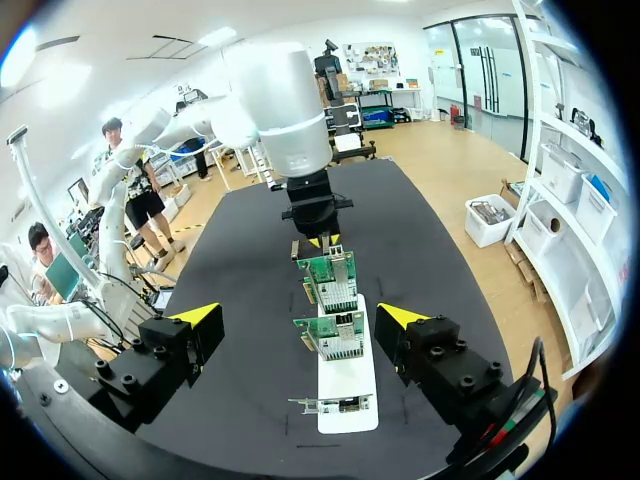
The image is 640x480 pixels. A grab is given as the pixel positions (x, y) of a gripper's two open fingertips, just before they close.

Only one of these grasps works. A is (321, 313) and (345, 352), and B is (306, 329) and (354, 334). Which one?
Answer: A

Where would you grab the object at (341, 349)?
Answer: [[295, 339], [372, 324]]

